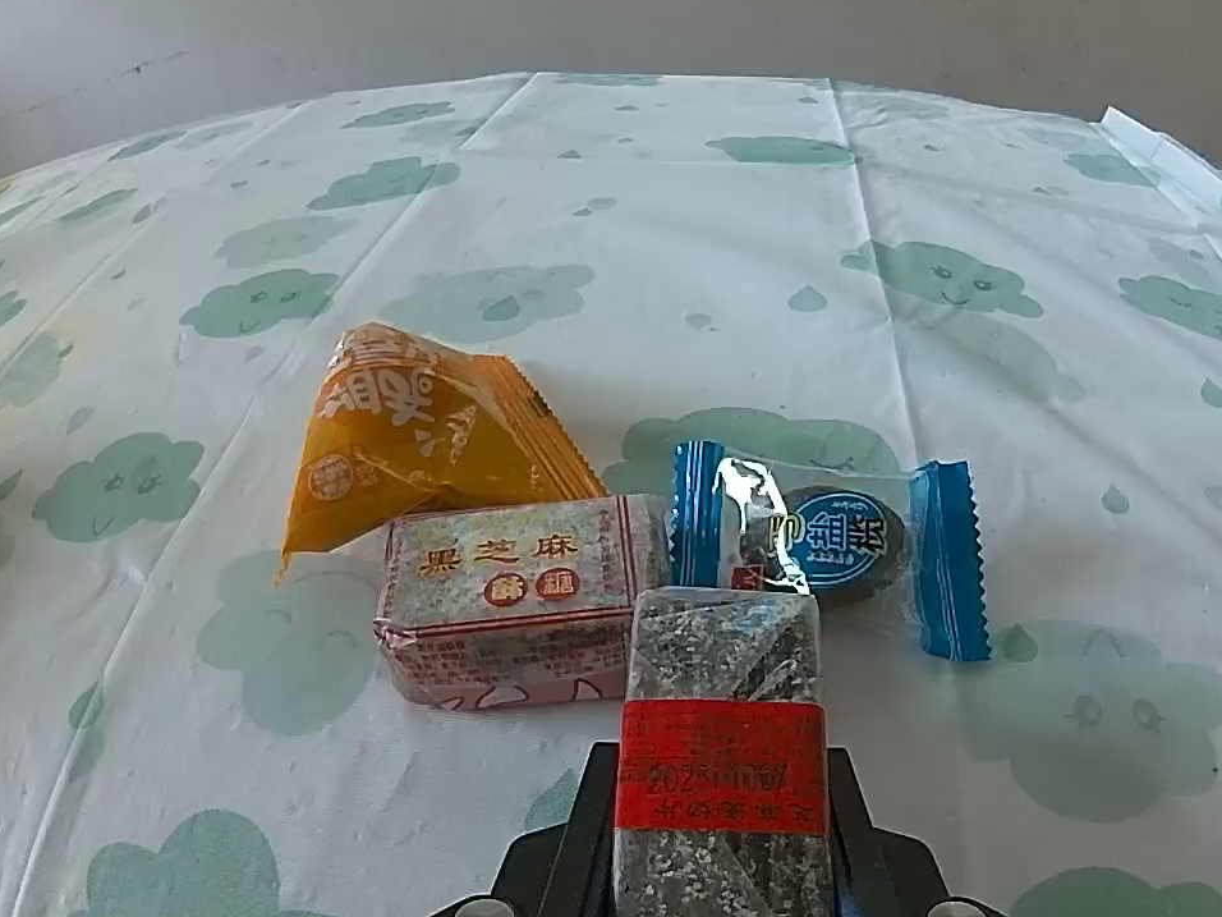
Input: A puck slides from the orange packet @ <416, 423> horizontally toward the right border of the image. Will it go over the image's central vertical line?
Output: yes
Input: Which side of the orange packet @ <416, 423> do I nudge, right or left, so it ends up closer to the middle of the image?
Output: left
